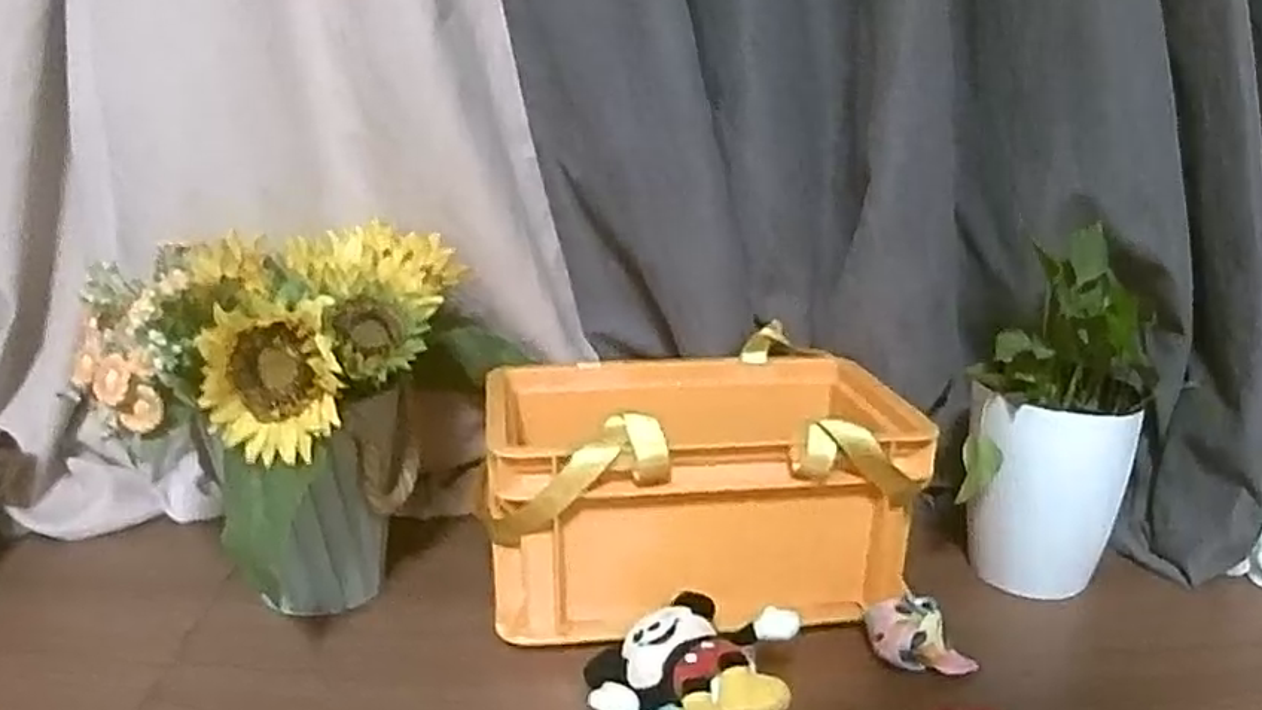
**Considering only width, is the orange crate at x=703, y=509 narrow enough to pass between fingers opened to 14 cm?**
No.

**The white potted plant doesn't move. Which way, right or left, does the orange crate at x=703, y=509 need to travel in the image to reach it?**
Right.

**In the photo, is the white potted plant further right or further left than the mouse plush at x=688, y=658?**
Right.

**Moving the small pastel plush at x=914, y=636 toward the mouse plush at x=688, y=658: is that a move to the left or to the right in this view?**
Left.

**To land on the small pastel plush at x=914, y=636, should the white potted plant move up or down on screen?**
Down.

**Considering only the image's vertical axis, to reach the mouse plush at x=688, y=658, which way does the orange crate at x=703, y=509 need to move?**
Down.

